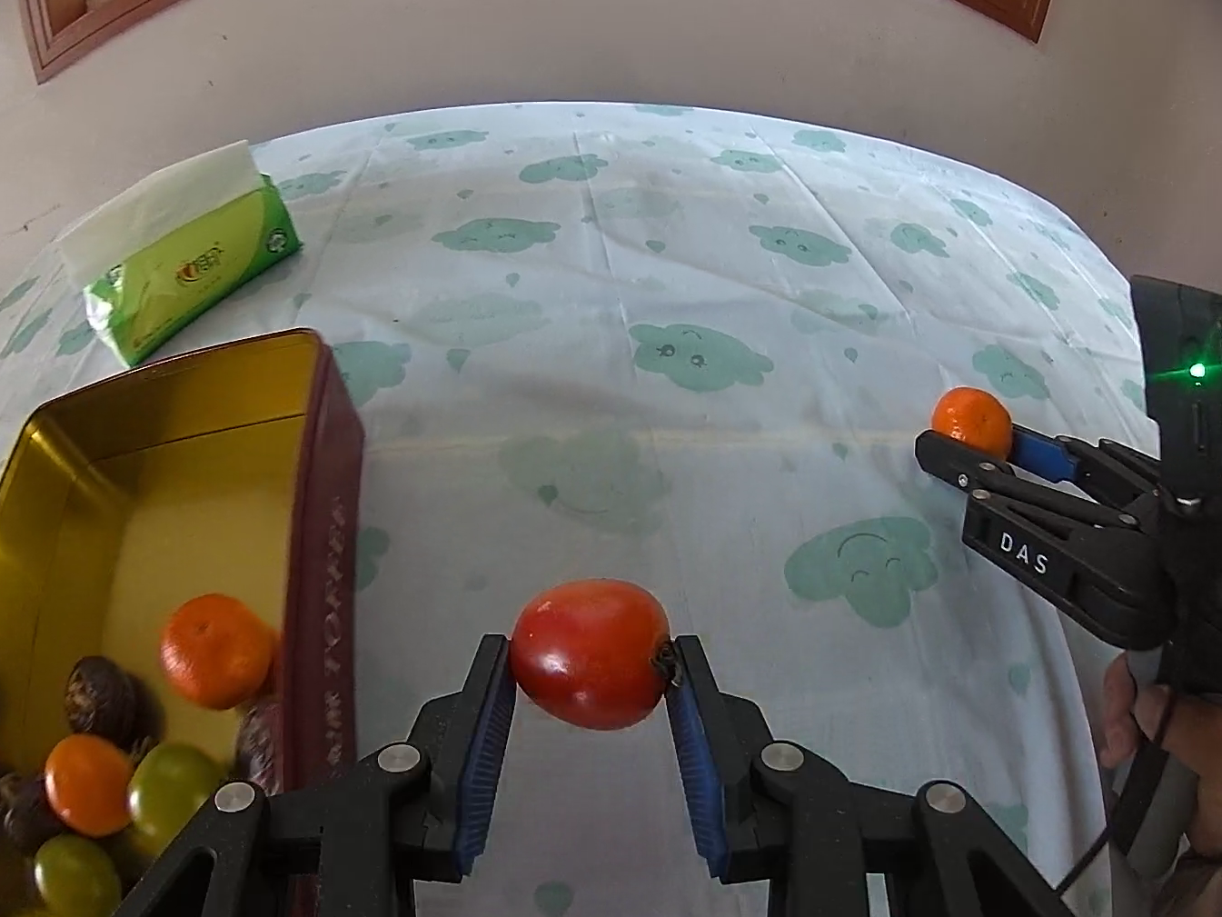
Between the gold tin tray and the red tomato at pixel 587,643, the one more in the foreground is the red tomato.
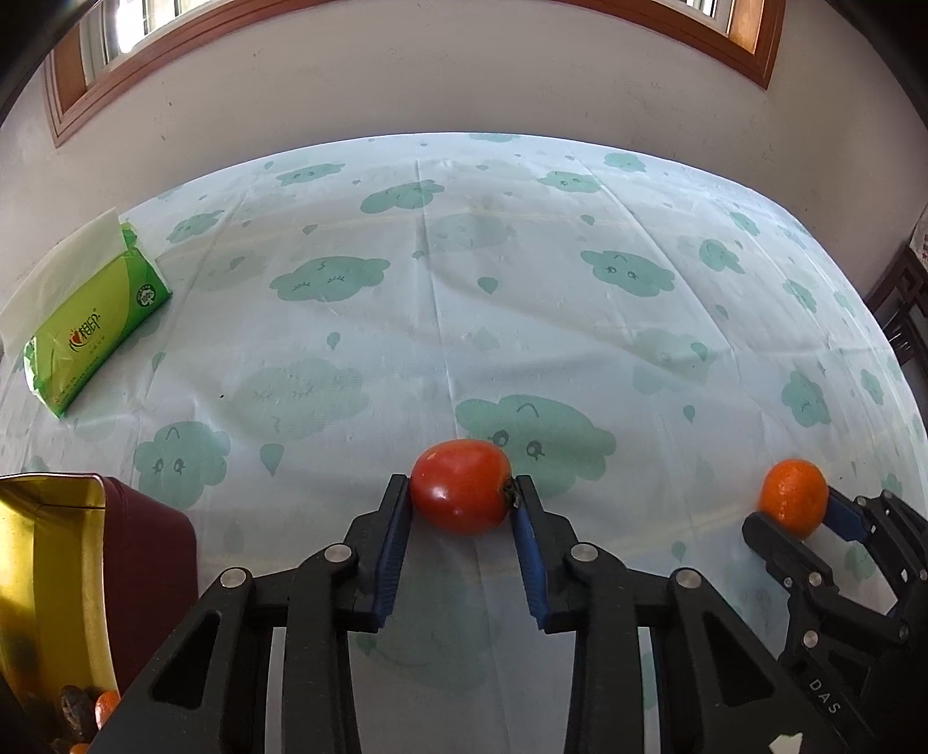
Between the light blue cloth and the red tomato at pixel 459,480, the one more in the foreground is the red tomato.
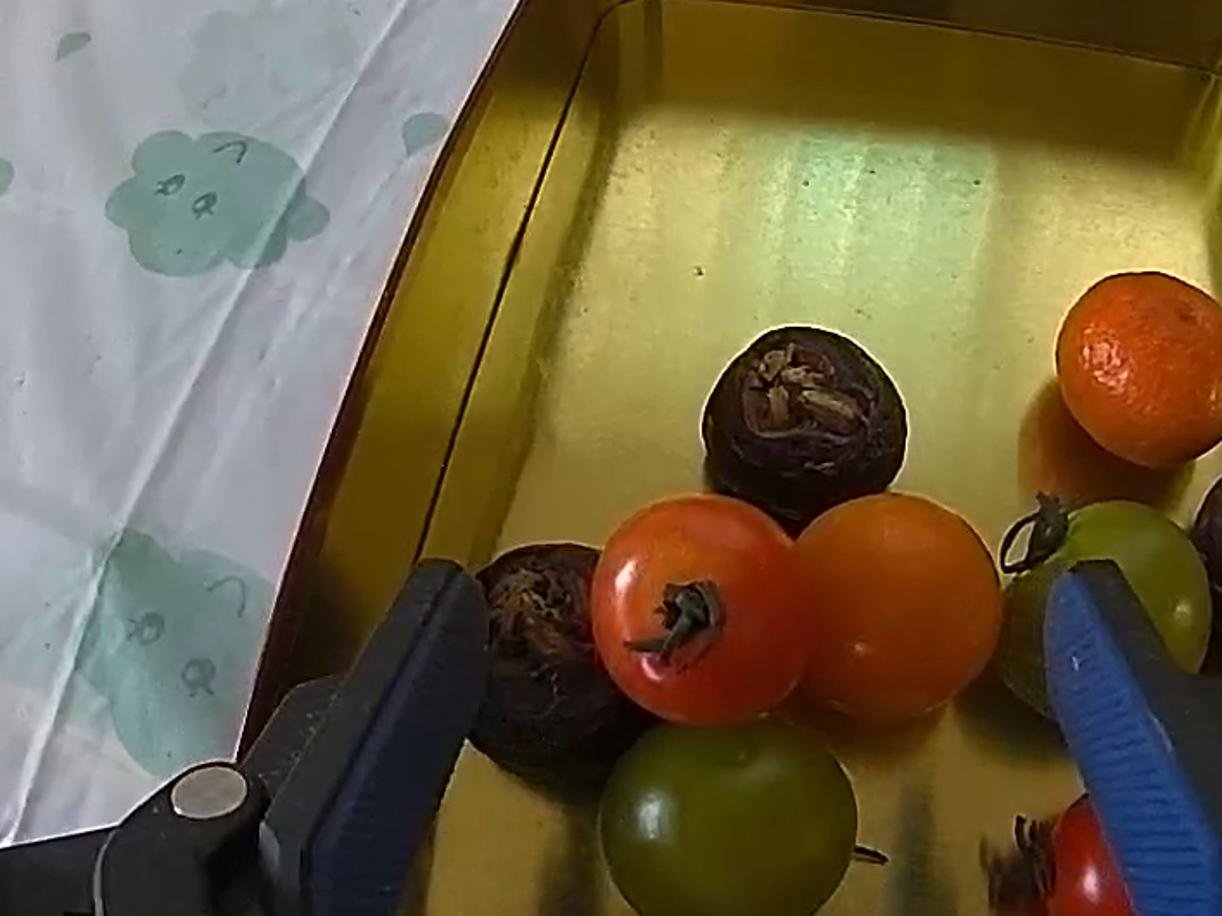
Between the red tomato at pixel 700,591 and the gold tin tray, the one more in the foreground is the red tomato.
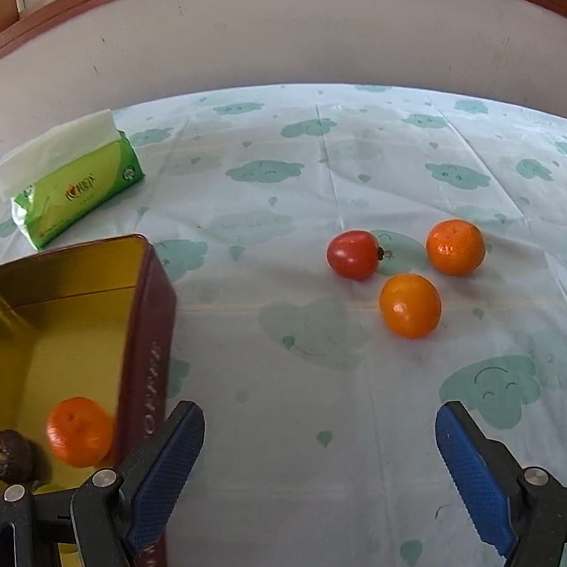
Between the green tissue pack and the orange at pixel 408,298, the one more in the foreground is the orange.
